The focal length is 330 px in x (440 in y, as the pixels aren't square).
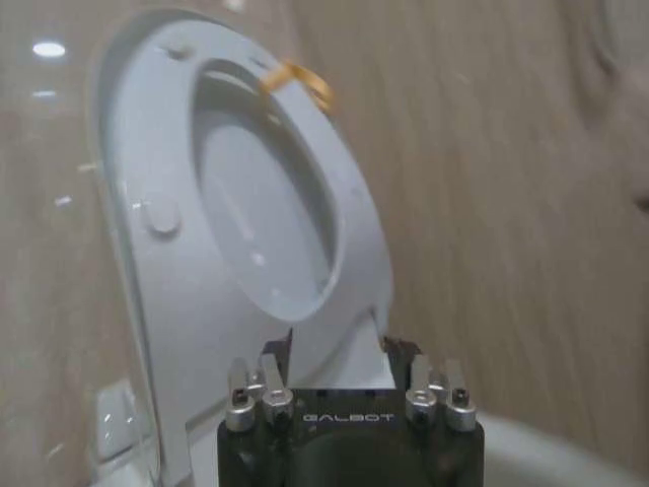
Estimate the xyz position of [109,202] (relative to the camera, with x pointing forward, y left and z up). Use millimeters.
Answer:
(320, 211, 34)

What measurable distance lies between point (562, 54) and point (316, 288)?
534mm

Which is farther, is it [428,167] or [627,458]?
[428,167]

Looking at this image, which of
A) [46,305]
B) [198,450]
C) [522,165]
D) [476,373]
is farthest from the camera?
[476,373]

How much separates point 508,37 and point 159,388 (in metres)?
0.728

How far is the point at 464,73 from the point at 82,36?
0.762m

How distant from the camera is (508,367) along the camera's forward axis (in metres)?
0.693

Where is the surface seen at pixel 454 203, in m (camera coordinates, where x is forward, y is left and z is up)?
(0.742, -0.297, 0.076)

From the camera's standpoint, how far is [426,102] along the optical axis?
0.762 metres

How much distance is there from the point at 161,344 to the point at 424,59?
0.711 m

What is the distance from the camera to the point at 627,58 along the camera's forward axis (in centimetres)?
51.2

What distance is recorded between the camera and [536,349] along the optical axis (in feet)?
2.134

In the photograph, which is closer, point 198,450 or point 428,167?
point 198,450

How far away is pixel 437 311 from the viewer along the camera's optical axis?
800 millimetres

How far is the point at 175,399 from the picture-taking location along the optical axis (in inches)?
12.22

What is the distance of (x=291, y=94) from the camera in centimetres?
53.7

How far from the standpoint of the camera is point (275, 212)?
1.709 ft

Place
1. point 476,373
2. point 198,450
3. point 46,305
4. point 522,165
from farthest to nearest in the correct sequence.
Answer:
point 476,373 → point 522,165 → point 46,305 → point 198,450

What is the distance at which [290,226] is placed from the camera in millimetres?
529

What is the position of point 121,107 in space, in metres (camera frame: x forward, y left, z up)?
(0.369, 0.229, 0.120)

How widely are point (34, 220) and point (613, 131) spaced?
949 mm

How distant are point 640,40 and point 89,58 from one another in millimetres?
948

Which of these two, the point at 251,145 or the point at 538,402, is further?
the point at 538,402
